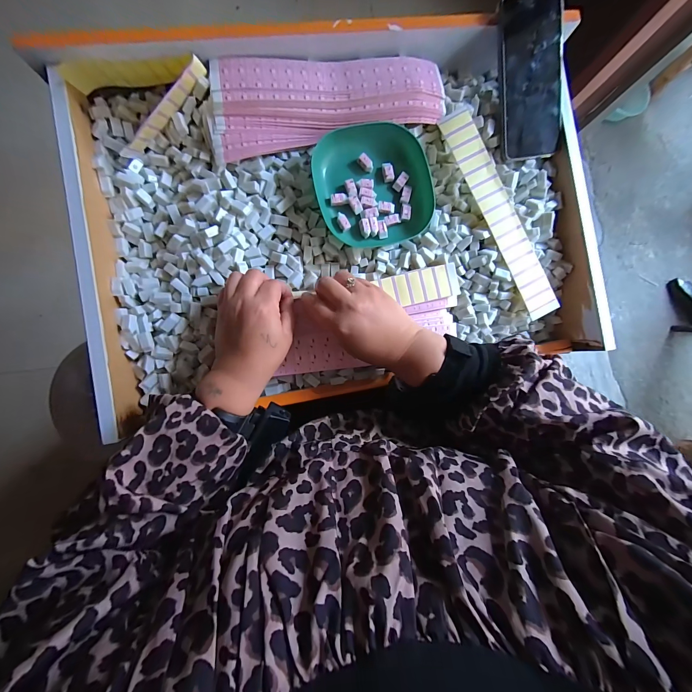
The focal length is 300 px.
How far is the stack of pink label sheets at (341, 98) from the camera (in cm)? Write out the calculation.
Opposite edges: (208, 113), (444, 110)
True size ≈ 27.7 cm
Size in the image = sqrt((444 - 208)^2 + (113 - 110)^2) = 236 px
Depth = focal length * true size / size in the image = 300 * 27.7 / 236 = 35.2 cm
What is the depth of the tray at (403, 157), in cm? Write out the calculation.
Opposite edges: (373, 123), (373, 248)
True size ≈ 14.9 cm
Size in the image = 248 - 123 = 125 px
Depth = focal length * true size / size in the image = 300 * 14.9 / 125 = 35.8 cm
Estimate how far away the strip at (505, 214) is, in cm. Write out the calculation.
Opposite edges: (451, 114), (547, 313)
True size ≈ 27.2 cm
Size in the image = sqrt((547 - 451)^2 + (313 - 114)^2) = 221 px
Depth = focal length * true size / size in the image = 300 * 27.2 / 221 = 36.9 cm
